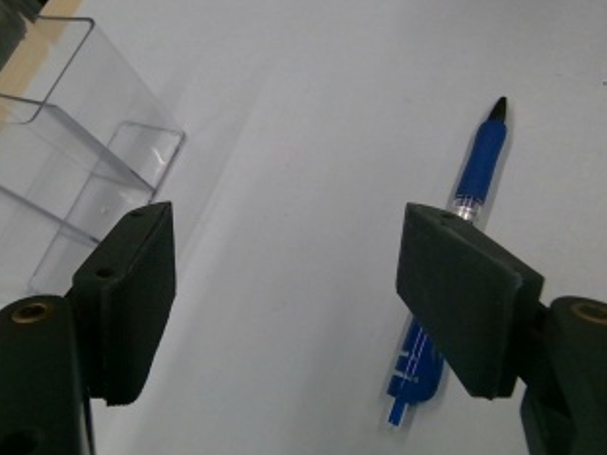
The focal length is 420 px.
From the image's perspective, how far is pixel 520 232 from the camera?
0.177 meters

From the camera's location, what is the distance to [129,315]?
0.071 metres

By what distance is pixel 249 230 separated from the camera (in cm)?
20.6

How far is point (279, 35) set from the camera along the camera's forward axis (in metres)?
0.258

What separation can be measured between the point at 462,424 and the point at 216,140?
0.586 ft

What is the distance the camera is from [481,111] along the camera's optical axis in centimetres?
20.4

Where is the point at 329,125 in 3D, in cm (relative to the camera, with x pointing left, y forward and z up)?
(-1.3, 22.1, 5.3)

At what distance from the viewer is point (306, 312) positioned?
18.3 centimetres

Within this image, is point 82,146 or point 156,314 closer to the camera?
point 156,314

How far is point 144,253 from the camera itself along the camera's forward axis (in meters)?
0.080

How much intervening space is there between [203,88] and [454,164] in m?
0.154

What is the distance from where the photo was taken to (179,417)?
176 mm

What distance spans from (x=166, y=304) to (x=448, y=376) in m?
0.116

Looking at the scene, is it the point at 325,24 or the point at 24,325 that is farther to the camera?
the point at 325,24

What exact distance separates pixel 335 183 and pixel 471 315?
0.129m

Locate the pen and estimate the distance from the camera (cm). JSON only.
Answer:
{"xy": [479, 170], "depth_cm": 18.4}

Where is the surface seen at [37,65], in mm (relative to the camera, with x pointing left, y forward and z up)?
(129, 192, 80)

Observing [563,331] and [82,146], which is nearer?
[563,331]
